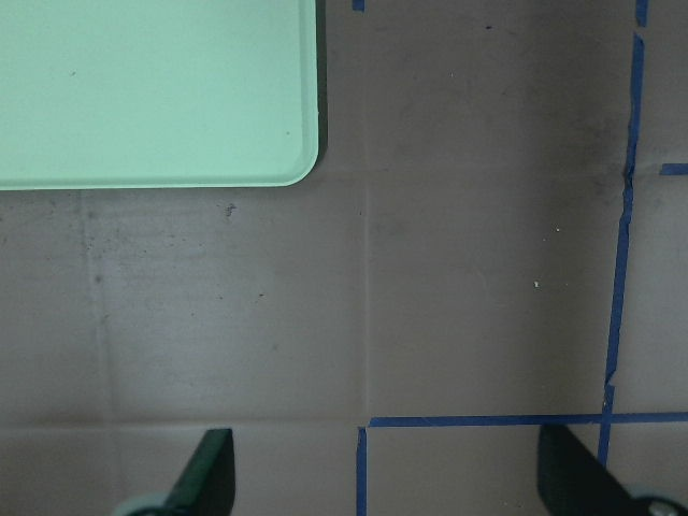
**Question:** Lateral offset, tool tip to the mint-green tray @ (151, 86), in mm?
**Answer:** left by 179 mm

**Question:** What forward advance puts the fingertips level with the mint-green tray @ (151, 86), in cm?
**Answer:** 27.9 cm

